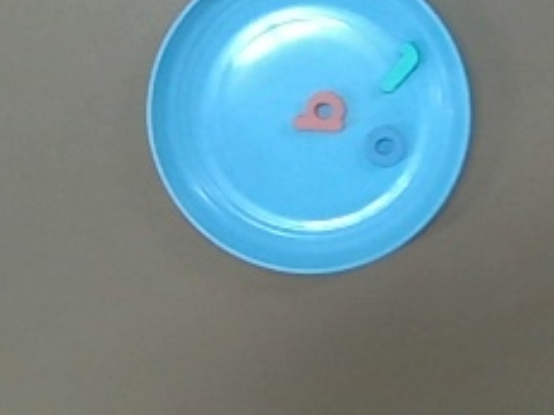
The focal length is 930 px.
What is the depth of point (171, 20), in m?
0.587
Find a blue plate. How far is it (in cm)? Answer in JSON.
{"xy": [241, 200], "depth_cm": 58.7}
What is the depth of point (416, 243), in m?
0.594
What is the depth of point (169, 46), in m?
0.566
